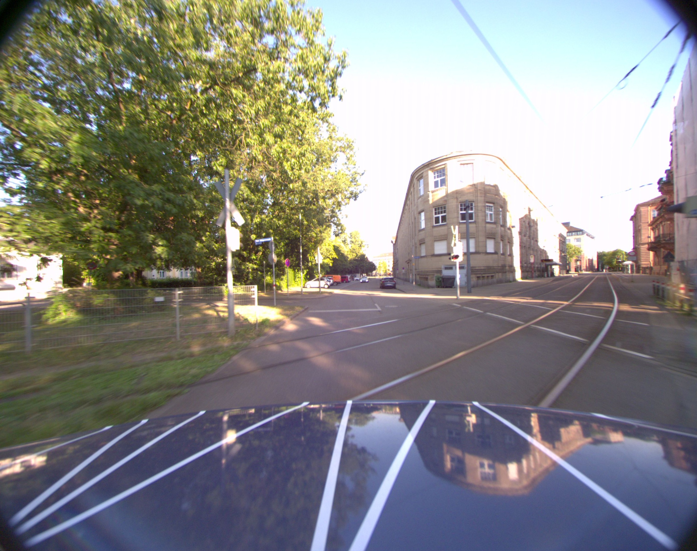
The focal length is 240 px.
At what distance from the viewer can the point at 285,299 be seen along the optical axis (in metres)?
18.1

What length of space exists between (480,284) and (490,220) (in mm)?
10275

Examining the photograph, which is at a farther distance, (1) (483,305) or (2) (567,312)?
(1) (483,305)

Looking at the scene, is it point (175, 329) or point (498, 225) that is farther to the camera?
point (498, 225)

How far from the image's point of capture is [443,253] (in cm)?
3036

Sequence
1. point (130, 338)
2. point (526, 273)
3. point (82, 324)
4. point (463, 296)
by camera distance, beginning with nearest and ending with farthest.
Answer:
1. point (130, 338)
2. point (82, 324)
3. point (463, 296)
4. point (526, 273)

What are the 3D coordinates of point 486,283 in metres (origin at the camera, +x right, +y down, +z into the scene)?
(14.58, 0.57, 26.15)

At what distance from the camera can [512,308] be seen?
1143cm

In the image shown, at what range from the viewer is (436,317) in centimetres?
944

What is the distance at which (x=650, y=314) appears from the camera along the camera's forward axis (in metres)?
9.09

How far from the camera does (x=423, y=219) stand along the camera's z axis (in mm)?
33103

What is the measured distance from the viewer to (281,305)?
15006 mm

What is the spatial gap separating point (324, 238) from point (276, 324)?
1947 centimetres

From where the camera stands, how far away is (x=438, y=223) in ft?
123

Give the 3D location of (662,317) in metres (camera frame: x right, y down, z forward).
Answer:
(11.07, 1.37, 8.65)

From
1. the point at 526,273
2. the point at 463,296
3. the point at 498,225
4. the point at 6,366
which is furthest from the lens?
the point at 526,273

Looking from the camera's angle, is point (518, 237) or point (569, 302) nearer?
point (569, 302)

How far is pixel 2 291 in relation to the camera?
69.0 feet

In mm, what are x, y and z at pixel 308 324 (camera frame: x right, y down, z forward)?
(-1477, 1638, 8635)

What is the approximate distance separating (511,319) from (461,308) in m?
2.83

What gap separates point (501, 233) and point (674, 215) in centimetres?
2908

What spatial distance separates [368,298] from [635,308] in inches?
531

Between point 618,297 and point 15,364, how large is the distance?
24349mm
